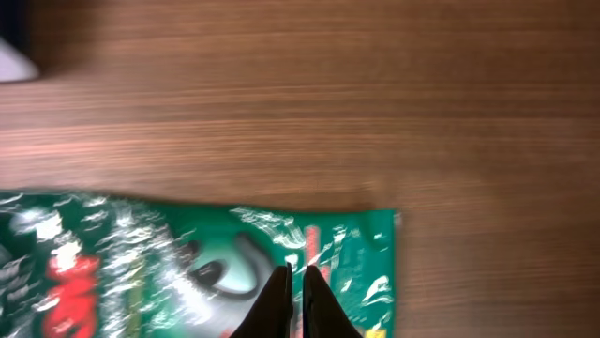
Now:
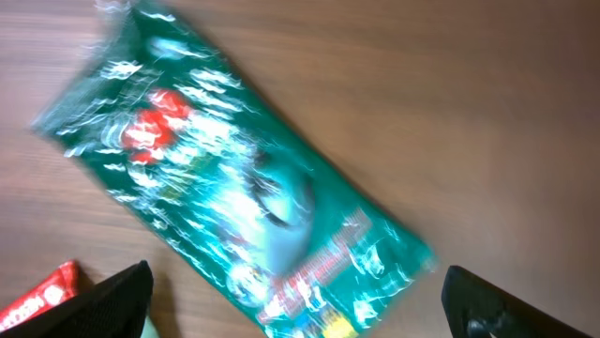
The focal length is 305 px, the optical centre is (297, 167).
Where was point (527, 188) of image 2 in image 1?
[426, 244]
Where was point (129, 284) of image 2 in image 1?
on the gripper
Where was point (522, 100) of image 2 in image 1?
[404, 161]
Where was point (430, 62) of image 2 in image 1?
[312, 136]
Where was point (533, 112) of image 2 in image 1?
[416, 170]
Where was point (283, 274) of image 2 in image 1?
out of view
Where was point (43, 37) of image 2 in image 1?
out of view
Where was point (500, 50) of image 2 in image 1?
[374, 117]
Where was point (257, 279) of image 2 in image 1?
out of view
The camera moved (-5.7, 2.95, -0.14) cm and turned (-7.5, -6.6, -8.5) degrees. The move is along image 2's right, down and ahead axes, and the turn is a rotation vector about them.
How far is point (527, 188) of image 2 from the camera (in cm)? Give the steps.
Same point in image 1: (426, 244)
Lens distortion: small
Corrected for the turn = (426, 244) rotated by (7.5, 6.6, 8.5) degrees = (455, 227)
Shift in x = 455 - 527 = -72 px
Pixels from centre = 455 - 297 = 158 px
Depth = (focal length * move right - pixels from centre * move ahead) / shift = (305 * (-5.7) - 158 * (-0.14)) / (-72) = (-1738.5 - (-22.12)) / (-72) = -1716.38 / (-72) = 23.8 cm
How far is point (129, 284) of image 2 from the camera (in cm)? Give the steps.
Same point in image 1: it moves with the camera, so can't triangulate
Depth: about 8.3 cm
